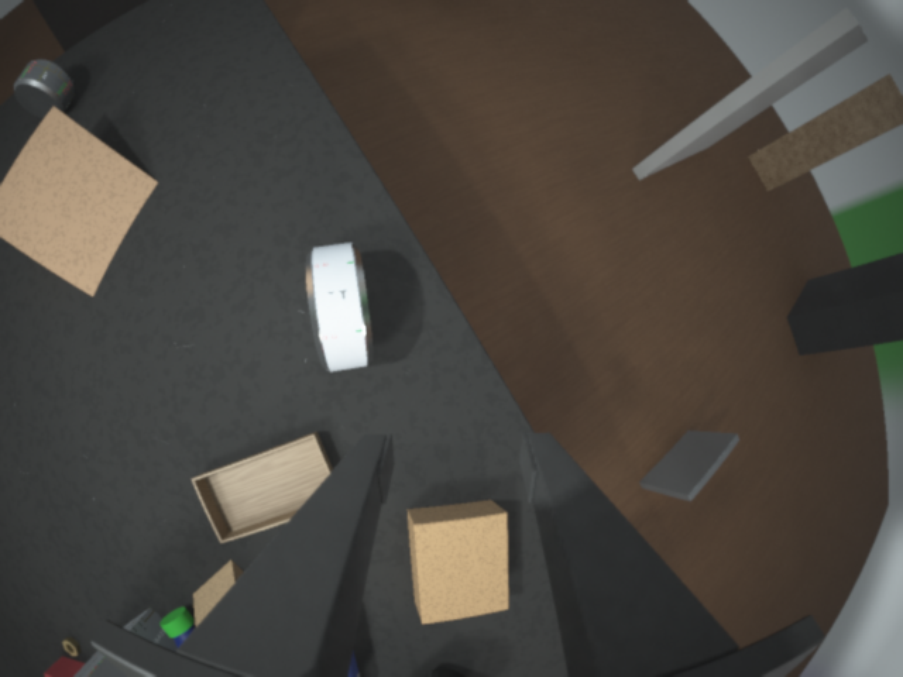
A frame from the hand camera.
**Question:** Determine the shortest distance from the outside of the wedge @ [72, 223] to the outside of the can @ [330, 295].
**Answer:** ~0.195 m

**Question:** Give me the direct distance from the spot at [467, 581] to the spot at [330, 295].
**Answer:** ~0.228 m

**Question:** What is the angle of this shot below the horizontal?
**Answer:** ~75 deg

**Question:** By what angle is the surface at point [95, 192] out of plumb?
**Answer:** ~53 deg

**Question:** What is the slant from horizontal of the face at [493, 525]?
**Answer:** ~0 deg

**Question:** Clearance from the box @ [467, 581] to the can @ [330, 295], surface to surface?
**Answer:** ~0.118 m

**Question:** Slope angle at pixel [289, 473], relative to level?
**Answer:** ~0 deg

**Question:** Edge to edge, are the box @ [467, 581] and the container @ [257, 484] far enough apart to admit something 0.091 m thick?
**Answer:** No

